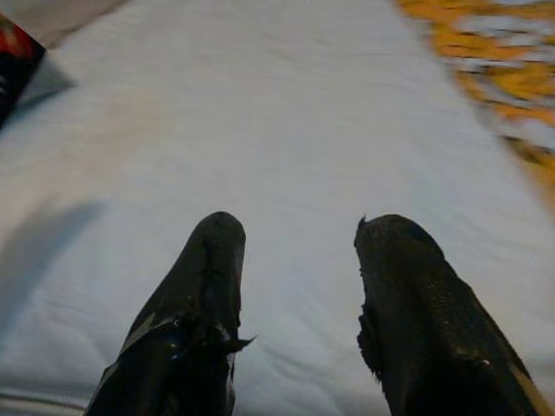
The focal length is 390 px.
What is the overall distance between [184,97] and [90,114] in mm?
128

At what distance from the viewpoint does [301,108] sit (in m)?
0.538

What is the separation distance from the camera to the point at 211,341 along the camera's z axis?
6.4 cm

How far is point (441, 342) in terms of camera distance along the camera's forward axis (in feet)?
0.196

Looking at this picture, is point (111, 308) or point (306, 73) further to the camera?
point (306, 73)

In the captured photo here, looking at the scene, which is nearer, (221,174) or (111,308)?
(111,308)

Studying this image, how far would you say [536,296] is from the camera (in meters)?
0.309

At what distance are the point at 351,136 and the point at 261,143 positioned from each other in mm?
111

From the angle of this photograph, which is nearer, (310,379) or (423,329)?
(423,329)

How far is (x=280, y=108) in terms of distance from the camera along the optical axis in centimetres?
53.8

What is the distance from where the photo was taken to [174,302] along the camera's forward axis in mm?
67

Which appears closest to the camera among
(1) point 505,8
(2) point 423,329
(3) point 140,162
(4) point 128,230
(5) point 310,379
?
(2) point 423,329

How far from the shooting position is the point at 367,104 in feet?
1.785

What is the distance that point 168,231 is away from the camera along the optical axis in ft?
1.168

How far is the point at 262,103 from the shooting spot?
1.805 ft

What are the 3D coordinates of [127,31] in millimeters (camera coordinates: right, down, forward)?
(-314, -369, 808)

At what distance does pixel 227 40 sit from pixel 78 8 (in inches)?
14.98

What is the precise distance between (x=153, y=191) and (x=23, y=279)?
0.136 meters

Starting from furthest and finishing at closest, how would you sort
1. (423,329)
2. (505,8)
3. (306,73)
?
1. (505,8)
2. (306,73)
3. (423,329)

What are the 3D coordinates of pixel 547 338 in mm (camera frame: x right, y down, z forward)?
(194, 93, 285)

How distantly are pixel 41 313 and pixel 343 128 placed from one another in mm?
377

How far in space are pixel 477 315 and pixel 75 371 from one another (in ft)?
1.012

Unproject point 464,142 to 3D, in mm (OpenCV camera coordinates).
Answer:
(222, -78, 469)
